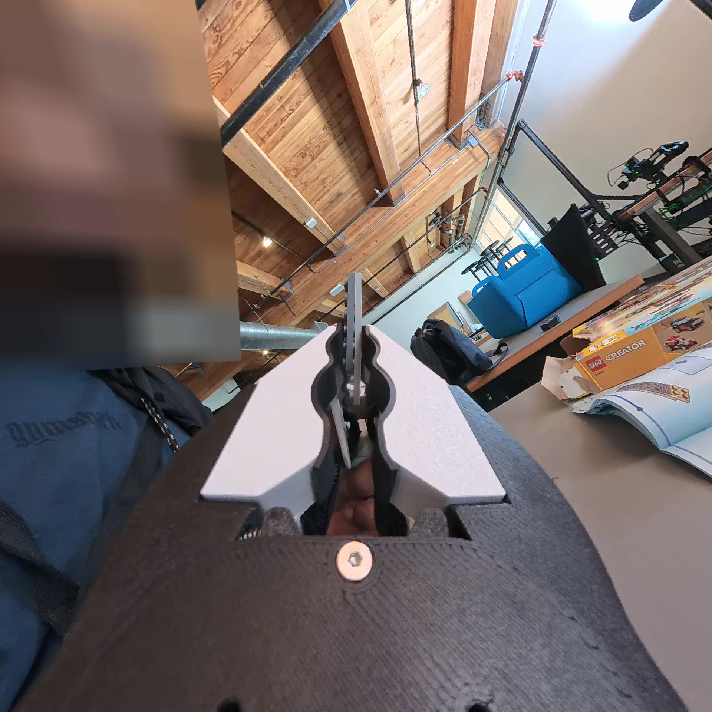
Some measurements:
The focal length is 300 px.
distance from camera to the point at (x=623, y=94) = 260.3 cm
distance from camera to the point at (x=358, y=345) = 14.2 cm
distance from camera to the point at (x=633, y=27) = 226.8 cm
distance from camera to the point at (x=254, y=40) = 212.8 cm
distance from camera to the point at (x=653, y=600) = 14.3 cm
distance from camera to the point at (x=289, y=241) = 440.7 cm
